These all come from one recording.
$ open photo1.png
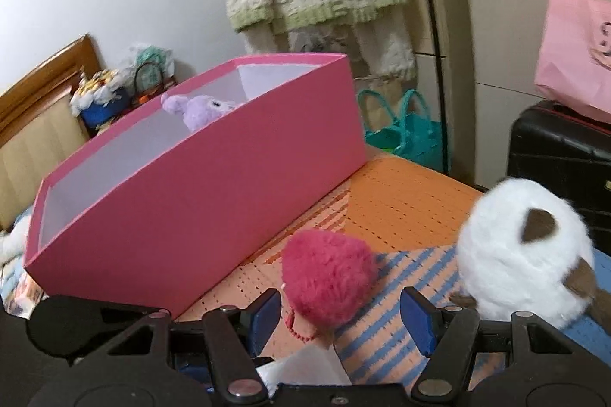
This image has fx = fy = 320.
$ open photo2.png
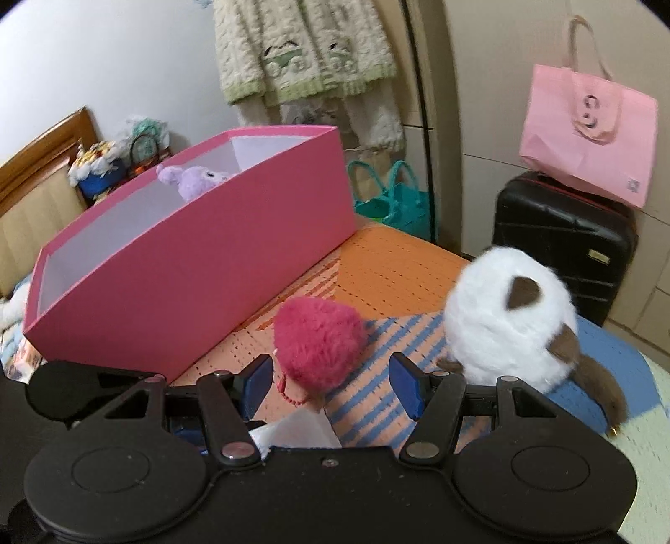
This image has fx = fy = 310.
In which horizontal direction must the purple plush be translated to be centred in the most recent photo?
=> right
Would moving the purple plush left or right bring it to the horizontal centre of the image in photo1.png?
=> right
